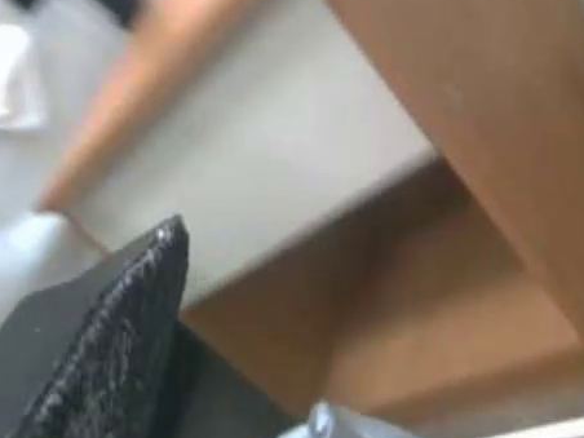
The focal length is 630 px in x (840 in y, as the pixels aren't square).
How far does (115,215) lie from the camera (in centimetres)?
63.4

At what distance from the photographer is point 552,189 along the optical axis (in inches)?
21.27

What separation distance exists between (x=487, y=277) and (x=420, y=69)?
12.54 inches

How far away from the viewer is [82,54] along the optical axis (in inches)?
32.26

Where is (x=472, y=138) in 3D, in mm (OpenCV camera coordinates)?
(139, -46, 468)

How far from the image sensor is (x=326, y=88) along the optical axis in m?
0.455

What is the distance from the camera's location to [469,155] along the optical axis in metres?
0.461

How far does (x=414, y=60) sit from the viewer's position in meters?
0.440

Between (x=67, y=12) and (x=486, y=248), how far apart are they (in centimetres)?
56.5

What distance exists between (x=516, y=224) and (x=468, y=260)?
10.32 inches

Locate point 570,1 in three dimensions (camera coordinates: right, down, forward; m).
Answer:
(0.318, -0.187, 0.676)

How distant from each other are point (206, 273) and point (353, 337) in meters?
0.267

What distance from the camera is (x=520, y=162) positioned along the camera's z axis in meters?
0.511

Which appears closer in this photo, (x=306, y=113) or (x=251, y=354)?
(x=306, y=113)

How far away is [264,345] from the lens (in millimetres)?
791

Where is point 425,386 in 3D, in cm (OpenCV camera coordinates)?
(15.3, 14.4, 70.0)

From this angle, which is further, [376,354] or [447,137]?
[376,354]

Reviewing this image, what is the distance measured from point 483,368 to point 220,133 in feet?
1.105

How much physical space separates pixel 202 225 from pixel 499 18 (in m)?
0.308

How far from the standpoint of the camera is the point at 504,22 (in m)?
0.551

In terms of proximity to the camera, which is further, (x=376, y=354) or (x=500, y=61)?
(x=376, y=354)
